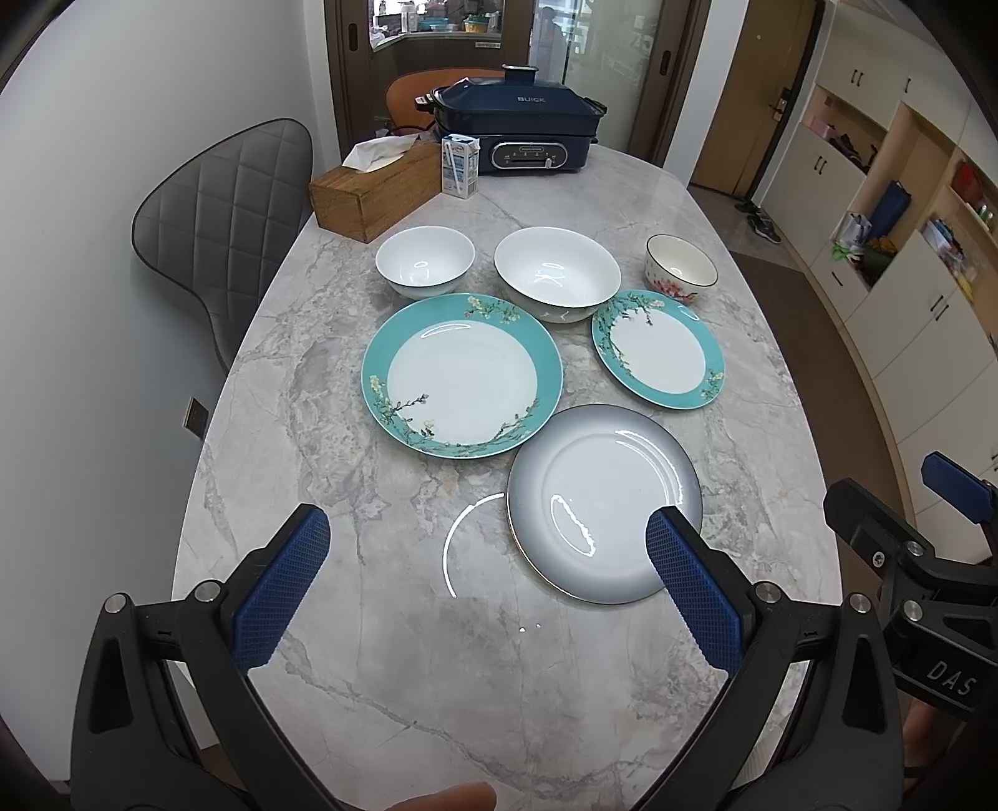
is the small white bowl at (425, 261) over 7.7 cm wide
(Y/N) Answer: Y
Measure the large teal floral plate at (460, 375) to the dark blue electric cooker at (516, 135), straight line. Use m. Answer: 0.516 m
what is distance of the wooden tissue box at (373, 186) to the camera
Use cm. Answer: 53.0 cm
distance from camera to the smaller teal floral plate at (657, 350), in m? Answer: 0.514 m
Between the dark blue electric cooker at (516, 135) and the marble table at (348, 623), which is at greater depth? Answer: The dark blue electric cooker
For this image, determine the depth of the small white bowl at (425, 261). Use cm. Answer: 53.5 cm
